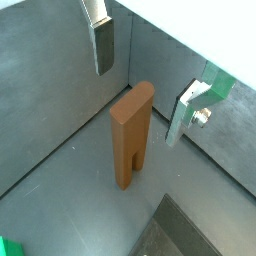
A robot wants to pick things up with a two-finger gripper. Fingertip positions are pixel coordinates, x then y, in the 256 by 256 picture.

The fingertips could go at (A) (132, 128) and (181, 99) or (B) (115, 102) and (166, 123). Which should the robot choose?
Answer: B

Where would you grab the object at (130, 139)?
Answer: [[105, 129], [157, 114]]

